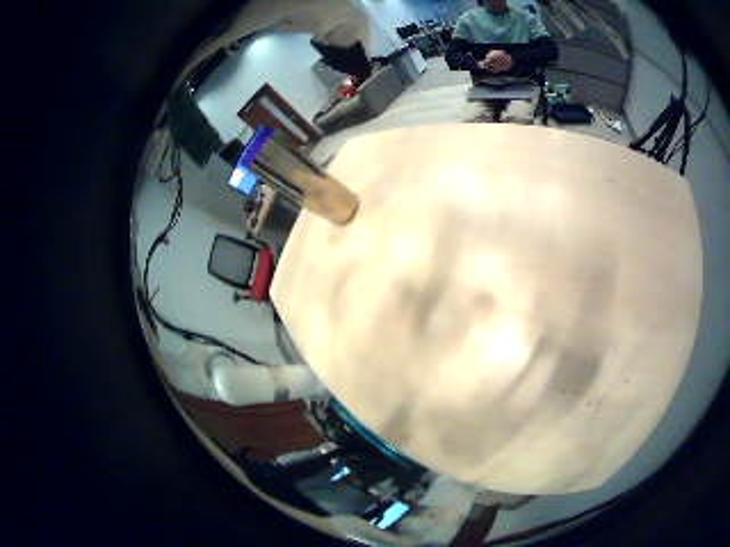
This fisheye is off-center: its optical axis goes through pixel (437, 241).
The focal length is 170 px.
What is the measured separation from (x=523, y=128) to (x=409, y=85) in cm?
333.6

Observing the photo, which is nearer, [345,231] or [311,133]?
[345,231]

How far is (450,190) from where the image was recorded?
1.119 ft

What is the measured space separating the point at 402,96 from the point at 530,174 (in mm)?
3026

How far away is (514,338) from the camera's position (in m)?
0.210

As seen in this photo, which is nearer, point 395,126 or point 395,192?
point 395,192

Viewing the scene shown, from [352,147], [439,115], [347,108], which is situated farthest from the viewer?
[347,108]

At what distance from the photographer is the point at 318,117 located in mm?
2436

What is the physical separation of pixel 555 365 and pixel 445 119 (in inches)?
79.08

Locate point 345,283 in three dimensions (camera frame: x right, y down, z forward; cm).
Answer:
(-21.0, 9.7, 35.3)

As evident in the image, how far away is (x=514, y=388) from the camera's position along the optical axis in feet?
0.593

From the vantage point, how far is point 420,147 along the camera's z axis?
0.431 meters

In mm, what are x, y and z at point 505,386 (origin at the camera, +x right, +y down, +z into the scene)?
(96, 208, 187)

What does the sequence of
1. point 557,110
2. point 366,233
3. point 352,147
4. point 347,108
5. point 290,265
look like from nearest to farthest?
point 366,233
point 290,265
point 352,147
point 557,110
point 347,108

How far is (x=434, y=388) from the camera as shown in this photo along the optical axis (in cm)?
21.7

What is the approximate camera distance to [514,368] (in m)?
0.194

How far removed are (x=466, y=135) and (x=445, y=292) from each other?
1.232ft

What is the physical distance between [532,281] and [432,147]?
39.1cm

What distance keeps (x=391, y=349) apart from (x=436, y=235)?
0.223 metres

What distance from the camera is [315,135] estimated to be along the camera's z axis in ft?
9.120

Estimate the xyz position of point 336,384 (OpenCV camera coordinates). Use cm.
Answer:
(-22.6, 31.9, 27.0)

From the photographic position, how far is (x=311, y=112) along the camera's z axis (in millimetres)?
2398

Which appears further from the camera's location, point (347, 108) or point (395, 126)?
point (347, 108)
